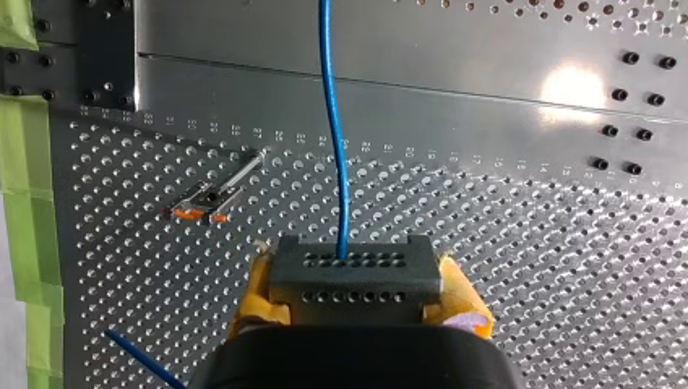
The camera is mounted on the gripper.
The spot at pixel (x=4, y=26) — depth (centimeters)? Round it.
Roughly 42 cm.

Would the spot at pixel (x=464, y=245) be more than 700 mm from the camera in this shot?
Nope.

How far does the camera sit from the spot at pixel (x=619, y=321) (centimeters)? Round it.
Roughly 48 cm.

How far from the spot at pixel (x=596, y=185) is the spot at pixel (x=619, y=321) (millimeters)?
Roughly 144 mm.

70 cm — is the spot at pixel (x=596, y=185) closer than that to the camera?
Yep.

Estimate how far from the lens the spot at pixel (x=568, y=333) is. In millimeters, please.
Roughly 489 mm.

